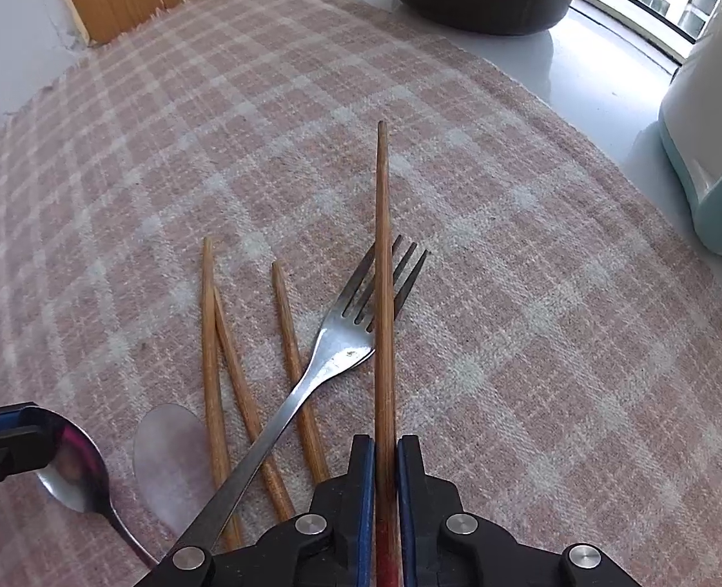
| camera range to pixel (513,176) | 0.180 m |
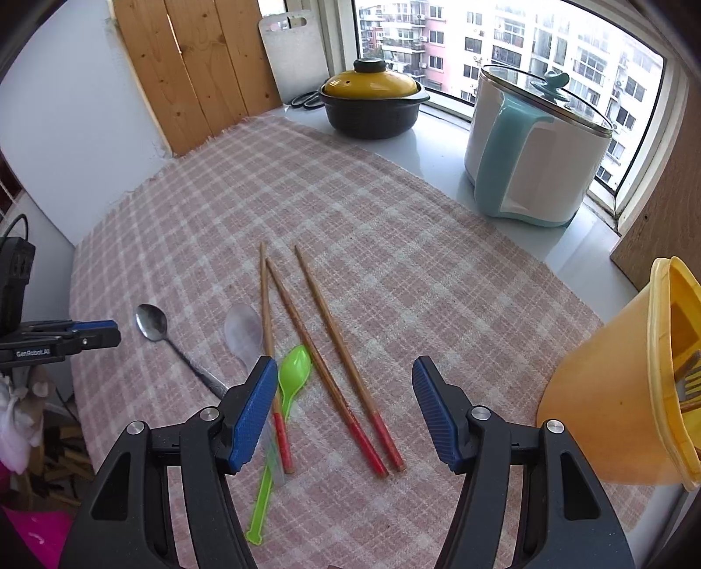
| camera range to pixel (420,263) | 0.243 m |
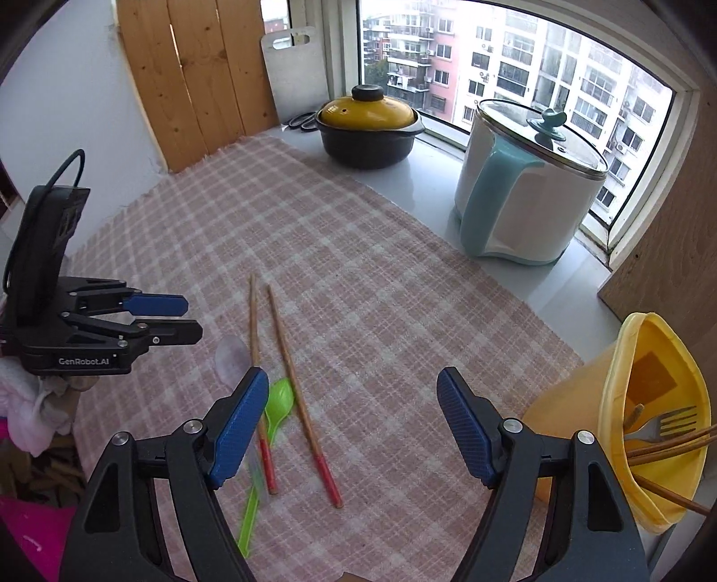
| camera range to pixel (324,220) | 0.333 m |
